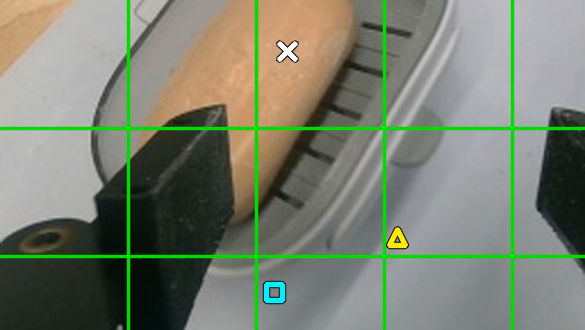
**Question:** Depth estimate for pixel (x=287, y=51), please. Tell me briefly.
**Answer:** The range from the camera to pixel (x=287, y=51) is 0.164 m.

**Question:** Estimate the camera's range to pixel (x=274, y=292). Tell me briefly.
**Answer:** Measured from the camera, pixel (x=274, y=292) is 0.193 m away.

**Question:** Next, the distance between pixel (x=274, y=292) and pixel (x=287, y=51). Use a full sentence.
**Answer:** Measured in 3D, the distance from pixel (x=274, y=292) to pixel (x=287, y=51) is 0.092 m.

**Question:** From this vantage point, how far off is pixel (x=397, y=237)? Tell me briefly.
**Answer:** The scene depth at pixel (x=397, y=237) is 0.193 m.

